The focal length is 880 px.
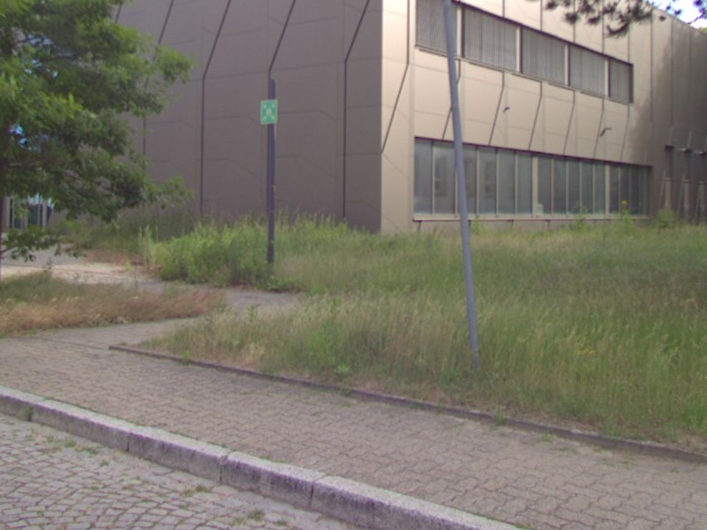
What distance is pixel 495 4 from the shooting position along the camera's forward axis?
89.0 feet

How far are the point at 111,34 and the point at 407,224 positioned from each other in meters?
13.4

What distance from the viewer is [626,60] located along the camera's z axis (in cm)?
3573

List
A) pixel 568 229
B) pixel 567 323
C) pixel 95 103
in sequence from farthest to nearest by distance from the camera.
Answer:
pixel 568 229, pixel 95 103, pixel 567 323

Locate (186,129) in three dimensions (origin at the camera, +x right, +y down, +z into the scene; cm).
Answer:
(-522, -407, 2697)

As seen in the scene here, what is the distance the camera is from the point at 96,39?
11169mm

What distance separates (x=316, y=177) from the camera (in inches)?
940

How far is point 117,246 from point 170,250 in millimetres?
5044

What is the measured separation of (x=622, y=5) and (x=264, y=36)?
1609cm

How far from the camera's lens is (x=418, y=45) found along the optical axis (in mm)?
23908

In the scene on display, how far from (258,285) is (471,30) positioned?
1422cm

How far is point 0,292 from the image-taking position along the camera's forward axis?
38.5 feet

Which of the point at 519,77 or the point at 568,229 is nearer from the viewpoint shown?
the point at 519,77

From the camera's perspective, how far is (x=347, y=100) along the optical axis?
2311cm

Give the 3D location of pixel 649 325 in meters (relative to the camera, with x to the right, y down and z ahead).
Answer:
(2.49, 0.48, 7.80)

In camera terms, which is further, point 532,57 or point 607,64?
point 607,64

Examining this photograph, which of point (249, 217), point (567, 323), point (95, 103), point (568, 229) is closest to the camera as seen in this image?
point (567, 323)

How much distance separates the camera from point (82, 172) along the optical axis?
1149cm

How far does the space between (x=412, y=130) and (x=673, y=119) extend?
21.7 metres

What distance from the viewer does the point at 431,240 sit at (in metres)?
21.1

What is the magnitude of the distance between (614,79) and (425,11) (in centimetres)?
1415

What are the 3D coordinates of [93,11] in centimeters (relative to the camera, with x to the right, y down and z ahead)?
(-323, -305, 1054)

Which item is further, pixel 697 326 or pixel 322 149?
pixel 322 149
